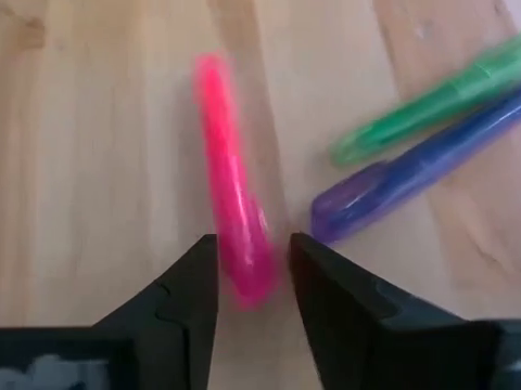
If you push the green marker located at column 508, row 63 sideways from its left side, as seen from the camera, does it move toward the gripper or away from the gripper?

away from the gripper

Which has fewer pixel columns between it and the image's right edge: the pink marker located at column 245, row 248 or the green marker located at column 508, row 63?

the green marker

